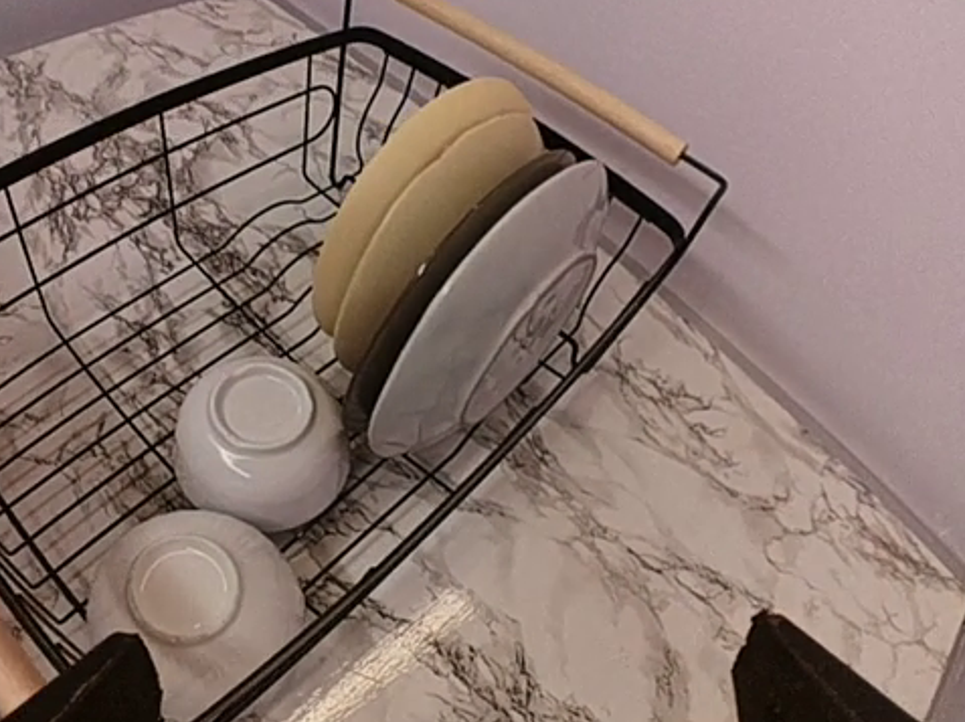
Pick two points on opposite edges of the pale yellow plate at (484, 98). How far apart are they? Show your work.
True size ≈ 16.1 cm
Edge pixels: (314, 288), (503, 79)
Size in pixels = √((503 - 314)² + (288 - 79)²) = 282 px
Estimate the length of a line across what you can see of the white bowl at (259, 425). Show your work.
True size ≈ 9.8 cm
Edge pixels: (177, 444), (346, 444)
Size in pixels = 346 - 177 = 169 px
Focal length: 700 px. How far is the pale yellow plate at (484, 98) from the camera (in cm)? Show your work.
Depth = focal length × true size / size in pixels = 700 × 16.1 / 282 = 40.0 cm
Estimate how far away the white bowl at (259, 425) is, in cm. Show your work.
Depth = focal length × true size / size in pixels = 700 × 9.8 / 169 = 40.6 cm
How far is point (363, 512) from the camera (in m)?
0.43
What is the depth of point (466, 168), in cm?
35.7
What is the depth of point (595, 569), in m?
0.44
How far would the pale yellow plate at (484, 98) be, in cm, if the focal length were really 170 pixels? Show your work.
Depth = focal length × true size / size in pixels = 170 × 16.1 / 282 = 9.7 cm
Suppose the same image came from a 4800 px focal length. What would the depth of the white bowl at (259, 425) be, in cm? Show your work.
Depth = focal length × true size / size in pixels = 4800 × 9.8 / 169 = 278.3 cm
